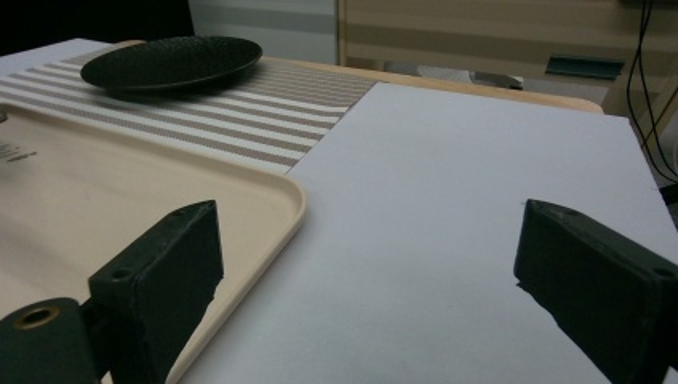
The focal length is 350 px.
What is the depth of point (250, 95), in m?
0.381
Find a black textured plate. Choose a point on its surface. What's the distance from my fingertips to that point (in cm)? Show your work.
Where the fingertips would meet: pixel (365, 218), depth ≈ 11.2 cm
Black textured plate: pixel (178, 61), depth ≈ 45.4 cm
Ahead = object depth - fingertip depth = 45.4 - 11.2 = 34.2 cm
Right of the fingertips ≈ -21.9 cm
Down from the fingertips ≈ -18.1 cm
Straight-line distance = sqrt(ahead^2 + right^2 + down^2) = sqrt(34.2^2 + (-21.9)^2 + (-18.1)^2) = 44.5 cm
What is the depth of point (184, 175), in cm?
25.4
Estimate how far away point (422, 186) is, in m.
0.246
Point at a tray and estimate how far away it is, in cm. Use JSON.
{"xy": [93, 181], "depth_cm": 25.0}
